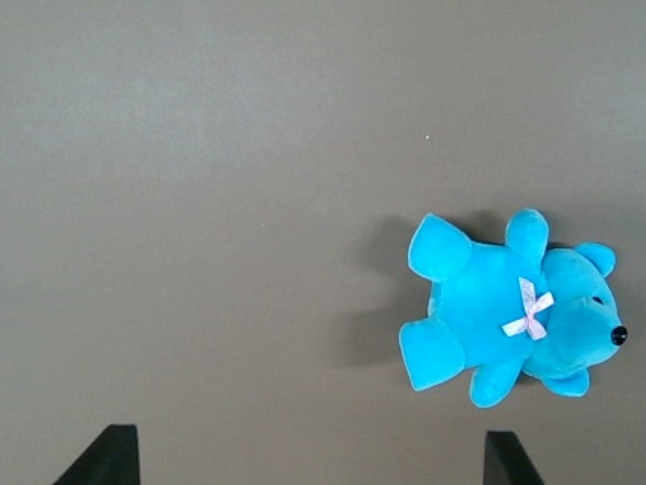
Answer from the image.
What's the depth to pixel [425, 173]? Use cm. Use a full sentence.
Pixel [425, 173] lies at roughly 53 cm from the camera.
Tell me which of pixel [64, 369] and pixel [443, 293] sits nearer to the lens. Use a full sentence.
Between pixel [64, 369] and pixel [443, 293], the one closer to the camera is pixel [443, 293].
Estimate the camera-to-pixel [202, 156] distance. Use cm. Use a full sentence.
The camera sees pixel [202, 156] at a depth of 54 cm.
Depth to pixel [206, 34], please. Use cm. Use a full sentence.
The estimated depth of pixel [206, 34] from the camera is 53 cm.
